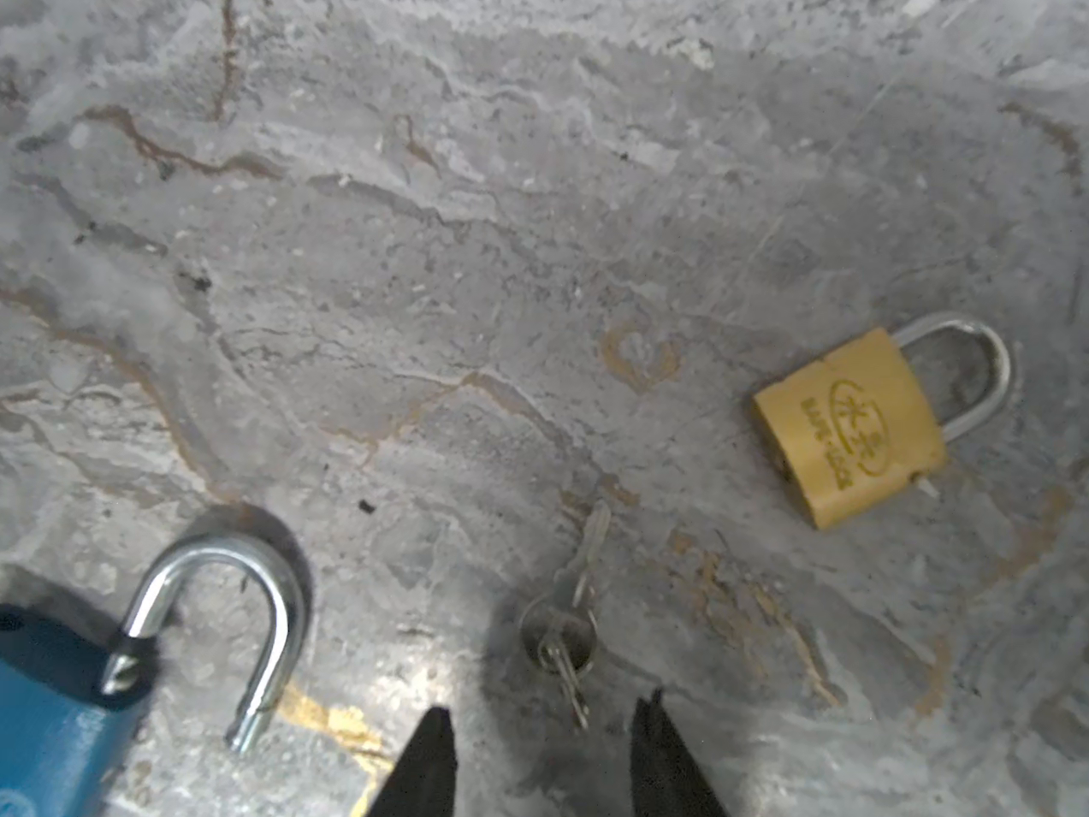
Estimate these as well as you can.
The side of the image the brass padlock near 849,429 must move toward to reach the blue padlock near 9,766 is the left.
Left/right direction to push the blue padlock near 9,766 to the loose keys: right.
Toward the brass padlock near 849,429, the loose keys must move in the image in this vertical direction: up.
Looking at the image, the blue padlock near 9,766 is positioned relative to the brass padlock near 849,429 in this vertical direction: down.
